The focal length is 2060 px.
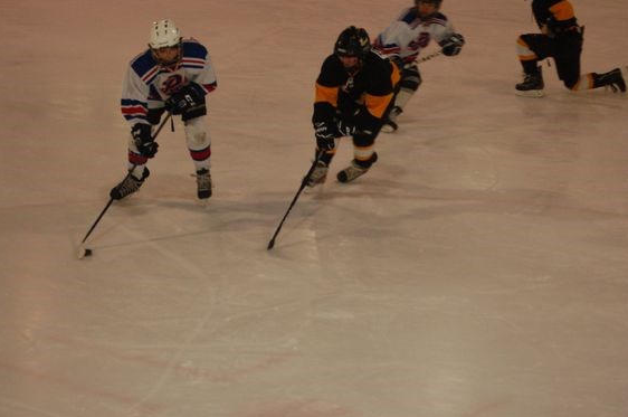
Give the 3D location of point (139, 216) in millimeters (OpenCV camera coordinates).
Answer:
(-804, 36, 9448)

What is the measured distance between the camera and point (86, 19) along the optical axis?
1542cm

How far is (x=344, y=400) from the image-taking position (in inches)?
267

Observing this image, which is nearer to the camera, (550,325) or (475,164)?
(550,325)

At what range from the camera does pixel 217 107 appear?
12151 millimetres

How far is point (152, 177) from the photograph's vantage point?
33.9ft

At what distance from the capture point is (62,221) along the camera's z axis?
366 inches

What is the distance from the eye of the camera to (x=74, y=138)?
11210 mm

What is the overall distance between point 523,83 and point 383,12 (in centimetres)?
328

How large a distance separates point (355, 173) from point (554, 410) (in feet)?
11.7

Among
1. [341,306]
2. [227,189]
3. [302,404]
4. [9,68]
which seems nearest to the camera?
[302,404]

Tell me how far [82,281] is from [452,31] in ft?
11.9

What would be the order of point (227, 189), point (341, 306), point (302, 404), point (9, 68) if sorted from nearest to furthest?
point (302, 404), point (341, 306), point (227, 189), point (9, 68)

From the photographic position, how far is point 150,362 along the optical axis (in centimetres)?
715

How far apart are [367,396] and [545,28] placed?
6.08m

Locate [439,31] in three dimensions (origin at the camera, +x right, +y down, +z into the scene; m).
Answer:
(0.68, -0.96, 11.13)

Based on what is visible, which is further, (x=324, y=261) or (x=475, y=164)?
(x=475, y=164)

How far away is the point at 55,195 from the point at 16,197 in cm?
19

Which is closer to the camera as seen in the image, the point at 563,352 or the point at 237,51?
the point at 563,352

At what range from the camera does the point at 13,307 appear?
7817 millimetres

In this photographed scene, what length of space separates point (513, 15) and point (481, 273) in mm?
7981

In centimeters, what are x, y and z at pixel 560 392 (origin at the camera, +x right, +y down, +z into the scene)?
(83, 62, 691)

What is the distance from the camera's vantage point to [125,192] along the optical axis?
9.56 m
